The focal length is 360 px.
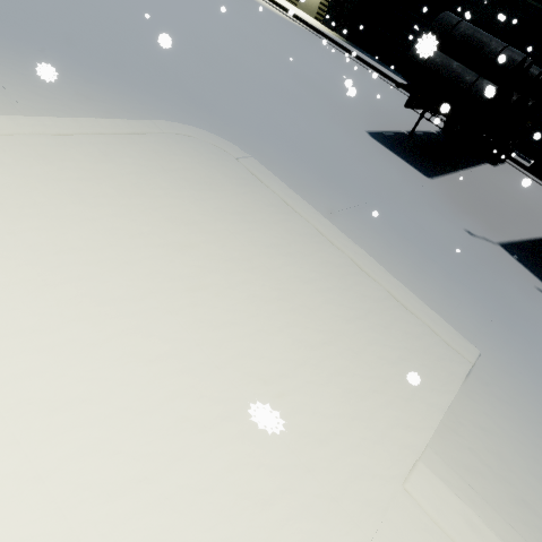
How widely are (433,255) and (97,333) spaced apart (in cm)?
557

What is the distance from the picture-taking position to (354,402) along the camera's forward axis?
9.94 ft

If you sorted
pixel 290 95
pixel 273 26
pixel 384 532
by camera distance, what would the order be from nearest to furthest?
pixel 384 532, pixel 290 95, pixel 273 26

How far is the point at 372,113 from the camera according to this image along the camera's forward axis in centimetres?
1246

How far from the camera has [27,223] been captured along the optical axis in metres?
3.32

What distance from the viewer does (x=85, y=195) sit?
3857mm

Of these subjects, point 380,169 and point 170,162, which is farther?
point 380,169

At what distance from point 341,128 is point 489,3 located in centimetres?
1390

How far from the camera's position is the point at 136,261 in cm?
340

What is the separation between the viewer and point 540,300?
6.57 m

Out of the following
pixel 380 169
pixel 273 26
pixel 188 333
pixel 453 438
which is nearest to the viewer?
pixel 188 333

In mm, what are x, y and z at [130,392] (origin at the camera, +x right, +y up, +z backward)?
(-943, -832, -2503)

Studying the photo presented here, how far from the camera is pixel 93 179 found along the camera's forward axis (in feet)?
13.4

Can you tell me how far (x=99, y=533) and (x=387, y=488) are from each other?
1.91 meters

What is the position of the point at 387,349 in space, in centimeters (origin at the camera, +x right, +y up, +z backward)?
(124, -83, -367)

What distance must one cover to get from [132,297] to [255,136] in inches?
200

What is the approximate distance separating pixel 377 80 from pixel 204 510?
1967 centimetres

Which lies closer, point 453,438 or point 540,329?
point 453,438

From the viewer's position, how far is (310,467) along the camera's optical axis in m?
2.48

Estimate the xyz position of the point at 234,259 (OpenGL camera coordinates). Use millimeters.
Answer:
(-366, 107, -3909)

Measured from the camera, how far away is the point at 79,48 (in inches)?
285

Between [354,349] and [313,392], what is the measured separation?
0.76 meters

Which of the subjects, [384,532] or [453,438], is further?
[453,438]
